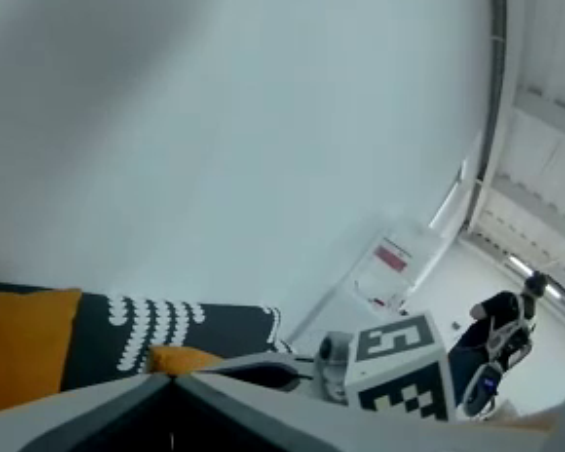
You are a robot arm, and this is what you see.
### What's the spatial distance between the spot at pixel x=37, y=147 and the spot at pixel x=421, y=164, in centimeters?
175.8 centimeters.

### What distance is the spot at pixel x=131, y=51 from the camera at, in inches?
14.1 inches.

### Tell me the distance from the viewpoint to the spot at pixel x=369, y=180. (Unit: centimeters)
121.8 centimeters.

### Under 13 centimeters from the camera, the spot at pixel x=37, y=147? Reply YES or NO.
NO.

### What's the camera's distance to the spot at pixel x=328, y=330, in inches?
62.1 inches.

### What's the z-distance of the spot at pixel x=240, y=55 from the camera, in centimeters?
50.9 centimeters.

